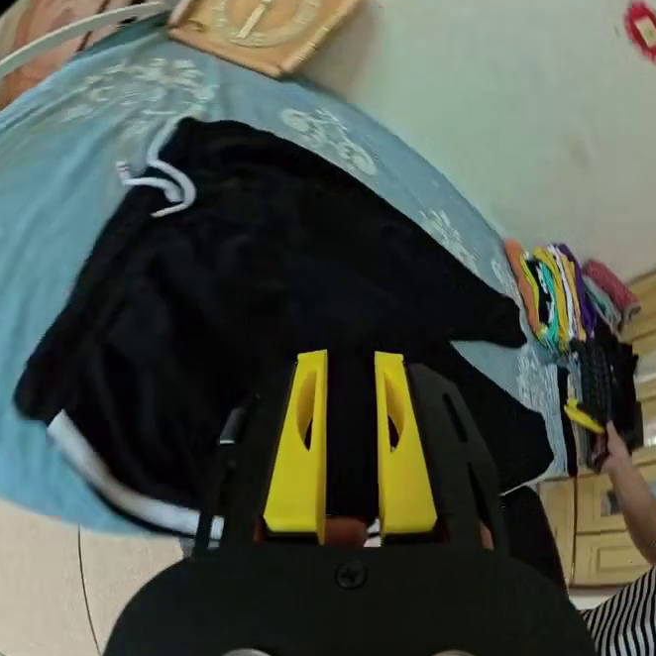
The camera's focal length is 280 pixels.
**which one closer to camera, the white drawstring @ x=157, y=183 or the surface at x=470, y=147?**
Comparing the white drawstring @ x=157, y=183 and the surface at x=470, y=147, the smaller distance from the camera belongs to the white drawstring @ x=157, y=183.

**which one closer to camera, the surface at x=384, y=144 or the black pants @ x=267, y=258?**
Comparing the surface at x=384, y=144 and the black pants @ x=267, y=258, the smaller distance from the camera belongs to the black pants @ x=267, y=258.

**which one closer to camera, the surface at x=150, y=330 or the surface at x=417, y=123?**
Comparing the surface at x=150, y=330 and the surface at x=417, y=123, the smaller distance from the camera belongs to the surface at x=150, y=330.

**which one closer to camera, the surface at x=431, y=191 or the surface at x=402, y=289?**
Comparing the surface at x=431, y=191 and the surface at x=402, y=289, the smaller distance from the camera belongs to the surface at x=402, y=289.

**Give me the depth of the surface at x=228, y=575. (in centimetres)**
Seen from the camera, the surface at x=228, y=575 lies at a depth of 4.1 cm.

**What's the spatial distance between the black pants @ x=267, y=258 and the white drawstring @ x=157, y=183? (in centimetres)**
The estimated distance from the white drawstring @ x=157, y=183 to the black pants @ x=267, y=258 is 16.9 cm.

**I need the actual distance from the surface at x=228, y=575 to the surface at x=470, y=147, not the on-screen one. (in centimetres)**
The actual distance between the surface at x=228, y=575 and the surface at x=470, y=147 is close to 127.2 cm.

